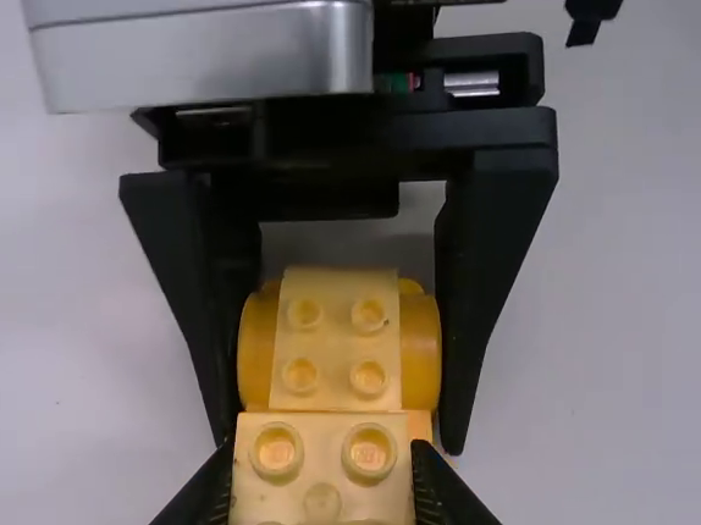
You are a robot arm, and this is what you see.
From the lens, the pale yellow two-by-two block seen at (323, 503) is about 0.081 m away.
